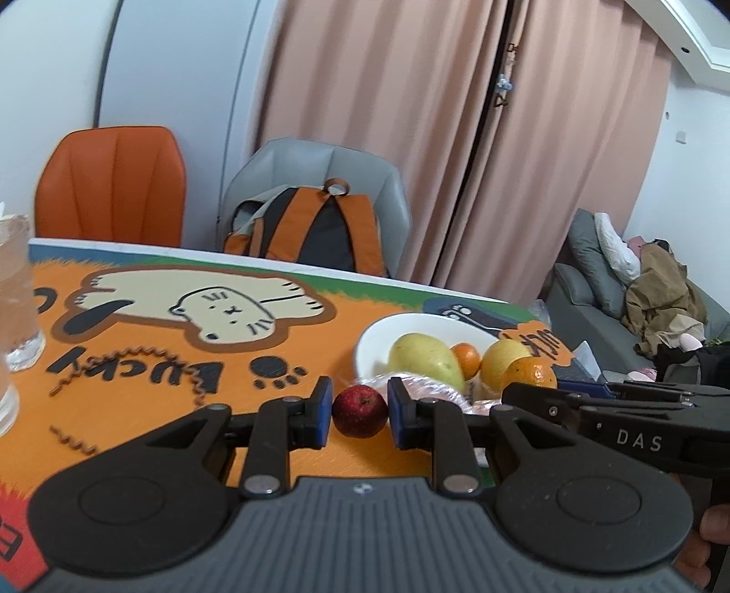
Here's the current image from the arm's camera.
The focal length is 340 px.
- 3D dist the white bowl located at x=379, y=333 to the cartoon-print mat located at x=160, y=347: 218 millimetres
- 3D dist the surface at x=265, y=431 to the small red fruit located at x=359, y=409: 51 millimetres
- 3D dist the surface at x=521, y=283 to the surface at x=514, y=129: 947 millimetres
